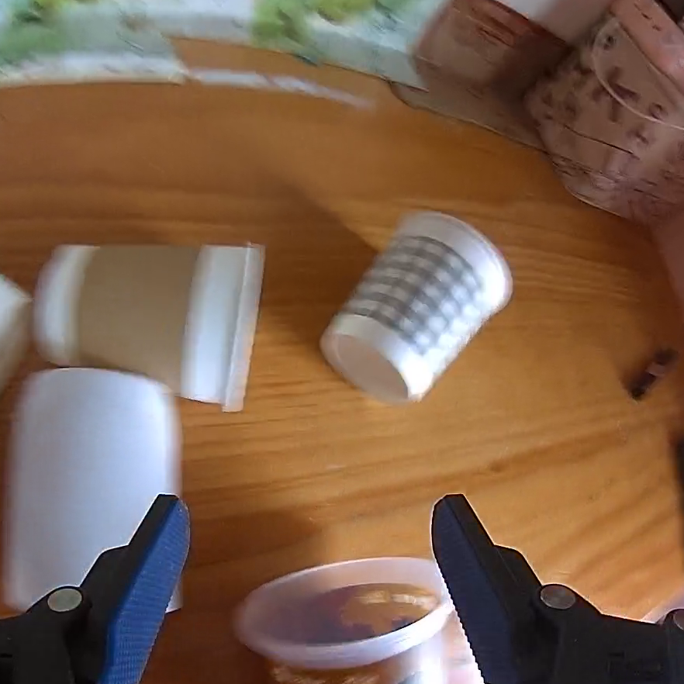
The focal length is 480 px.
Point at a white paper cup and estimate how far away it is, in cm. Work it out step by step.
Location: (440, 278)
Opposite edges: (366, 273), (466, 344)
Apparent span = √((466 - 366)² + (344 - 273)²) = 123 px
Physical span ≈ 6.1 cm
Depth = focal length · physical span / apparent span = 480 · 6.1 / 123 = 23.8 cm
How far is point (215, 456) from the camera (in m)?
0.220
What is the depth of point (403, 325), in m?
0.211
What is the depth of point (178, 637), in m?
0.190
